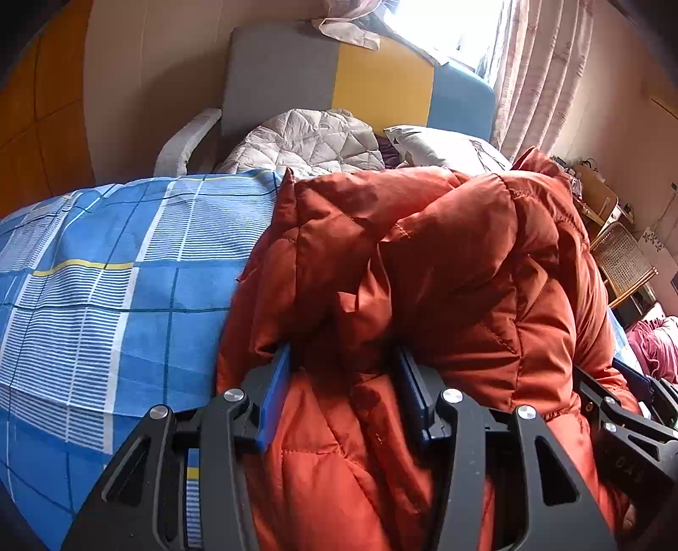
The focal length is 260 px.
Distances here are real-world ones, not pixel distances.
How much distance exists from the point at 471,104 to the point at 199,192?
1.107 metres

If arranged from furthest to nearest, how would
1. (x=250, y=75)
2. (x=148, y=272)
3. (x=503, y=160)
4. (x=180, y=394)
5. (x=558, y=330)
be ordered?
(x=503, y=160)
(x=250, y=75)
(x=148, y=272)
(x=180, y=394)
(x=558, y=330)

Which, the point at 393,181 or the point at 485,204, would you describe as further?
the point at 393,181

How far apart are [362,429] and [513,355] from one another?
0.072 meters

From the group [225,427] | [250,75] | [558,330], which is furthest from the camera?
[250,75]

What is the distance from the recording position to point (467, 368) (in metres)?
0.101

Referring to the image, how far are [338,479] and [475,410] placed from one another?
0.167 feet

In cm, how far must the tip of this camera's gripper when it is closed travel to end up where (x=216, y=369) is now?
7.4

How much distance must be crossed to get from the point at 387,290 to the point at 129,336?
0.168m

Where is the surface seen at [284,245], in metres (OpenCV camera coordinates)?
(-0.024, -0.018, 0.121)

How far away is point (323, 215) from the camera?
0.124 metres

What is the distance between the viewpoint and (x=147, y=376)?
12.3 centimetres

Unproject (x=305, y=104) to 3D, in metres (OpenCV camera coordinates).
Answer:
(-0.099, -0.583, 0.702)

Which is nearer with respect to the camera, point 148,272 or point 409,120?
point 148,272

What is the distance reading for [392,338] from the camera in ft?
0.375

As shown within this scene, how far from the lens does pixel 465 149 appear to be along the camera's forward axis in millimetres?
632

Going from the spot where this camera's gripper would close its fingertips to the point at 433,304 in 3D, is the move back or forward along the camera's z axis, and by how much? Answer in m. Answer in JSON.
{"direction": "back", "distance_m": 0.019}

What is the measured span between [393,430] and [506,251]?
0.295 feet

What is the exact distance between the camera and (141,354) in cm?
13.0

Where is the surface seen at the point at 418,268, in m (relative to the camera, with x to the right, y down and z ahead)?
(0.036, -0.007, 0.109)

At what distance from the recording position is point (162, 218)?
21.9 centimetres

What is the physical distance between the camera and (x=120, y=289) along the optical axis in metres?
0.156

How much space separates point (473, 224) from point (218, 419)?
0.121 meters

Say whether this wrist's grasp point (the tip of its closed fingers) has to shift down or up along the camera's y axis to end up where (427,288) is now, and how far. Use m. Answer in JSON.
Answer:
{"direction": "up", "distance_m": 0.033}

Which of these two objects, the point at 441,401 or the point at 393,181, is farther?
the point at 393,181

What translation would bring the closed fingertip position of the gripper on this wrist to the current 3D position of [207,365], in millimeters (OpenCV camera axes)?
(-77, 14, 9)

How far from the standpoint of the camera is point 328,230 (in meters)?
0.120
